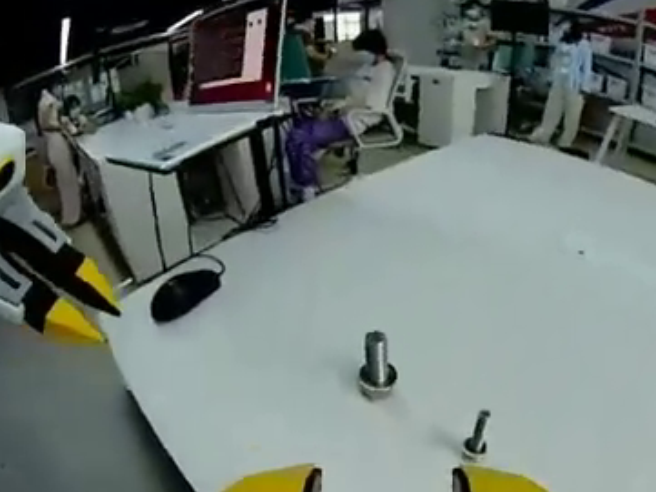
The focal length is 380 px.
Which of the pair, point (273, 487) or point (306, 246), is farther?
point (306, 246)

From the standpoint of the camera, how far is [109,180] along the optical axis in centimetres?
186.8

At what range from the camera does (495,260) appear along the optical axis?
1.693 feet

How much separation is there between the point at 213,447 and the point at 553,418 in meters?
0.318

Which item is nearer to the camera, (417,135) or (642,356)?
(642,356)

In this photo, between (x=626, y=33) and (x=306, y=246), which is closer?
(x=306, y=246)

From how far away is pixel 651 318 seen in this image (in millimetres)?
363

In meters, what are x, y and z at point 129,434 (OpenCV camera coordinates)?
(-0.220, 0.191, 0.336)

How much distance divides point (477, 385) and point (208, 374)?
0.931 feet

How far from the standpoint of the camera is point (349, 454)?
0.288 m

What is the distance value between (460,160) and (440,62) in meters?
5.139

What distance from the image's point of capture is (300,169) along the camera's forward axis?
93.13 inches

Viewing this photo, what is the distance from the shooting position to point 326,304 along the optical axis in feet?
1.559

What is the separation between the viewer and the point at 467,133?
148.48 inches

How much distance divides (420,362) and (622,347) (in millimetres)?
246

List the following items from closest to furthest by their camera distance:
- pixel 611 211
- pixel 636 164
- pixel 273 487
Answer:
pixel 273 487 → pixel 611 211 → pixel 636 164

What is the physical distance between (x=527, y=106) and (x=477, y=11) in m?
1.544

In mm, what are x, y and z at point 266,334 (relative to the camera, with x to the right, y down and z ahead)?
(-73, 102, 437)

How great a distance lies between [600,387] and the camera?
0.297 m

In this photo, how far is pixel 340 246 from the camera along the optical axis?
1.969 ft

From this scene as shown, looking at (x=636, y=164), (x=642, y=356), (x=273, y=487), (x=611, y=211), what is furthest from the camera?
(x=636, y=164)

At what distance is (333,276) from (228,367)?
7.79 inches

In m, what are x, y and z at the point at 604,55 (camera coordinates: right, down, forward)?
(3.704, -2.901, 3.881)
